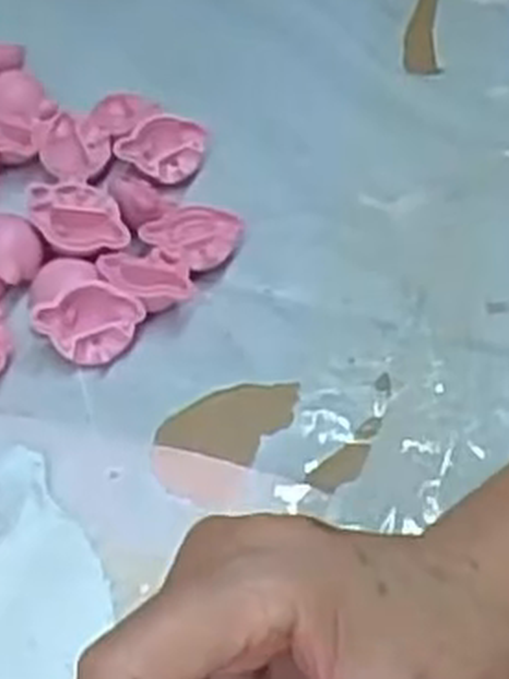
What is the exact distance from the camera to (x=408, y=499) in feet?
1.195

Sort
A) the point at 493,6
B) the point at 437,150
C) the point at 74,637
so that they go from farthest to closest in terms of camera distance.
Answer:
the point at 493,6 > the point at 437,150 > the point at 74,637

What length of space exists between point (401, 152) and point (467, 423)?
0.460 feet

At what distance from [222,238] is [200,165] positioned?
0.172ft

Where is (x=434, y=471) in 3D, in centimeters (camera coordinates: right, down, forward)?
(5.7, 4.3, 36.9)

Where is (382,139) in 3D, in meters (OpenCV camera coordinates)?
(0.052, -0.082, 0.482)

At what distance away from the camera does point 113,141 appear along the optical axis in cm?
45.9

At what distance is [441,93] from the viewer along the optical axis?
0.507m

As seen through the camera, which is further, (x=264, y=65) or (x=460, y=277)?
(x=264, y=65)

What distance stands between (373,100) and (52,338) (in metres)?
0.193

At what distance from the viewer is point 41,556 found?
33.1cm

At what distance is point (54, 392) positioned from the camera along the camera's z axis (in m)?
0.382

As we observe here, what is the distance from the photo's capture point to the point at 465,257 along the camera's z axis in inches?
17.15

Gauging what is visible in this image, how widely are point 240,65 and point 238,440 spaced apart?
0.221 m

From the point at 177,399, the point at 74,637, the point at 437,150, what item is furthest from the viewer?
the point at 437,150

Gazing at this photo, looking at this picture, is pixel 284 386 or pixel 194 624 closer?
pixel 194 624

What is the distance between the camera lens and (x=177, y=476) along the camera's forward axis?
1.178 feet

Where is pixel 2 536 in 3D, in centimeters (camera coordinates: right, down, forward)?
(-7.7, 6.0, 33.3)

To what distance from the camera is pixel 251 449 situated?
1.221 feet

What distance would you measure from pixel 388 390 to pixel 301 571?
160 millimetres

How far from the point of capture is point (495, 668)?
25.4 centimetres

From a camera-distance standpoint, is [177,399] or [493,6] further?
[493,6]

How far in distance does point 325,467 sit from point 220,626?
0.142 m
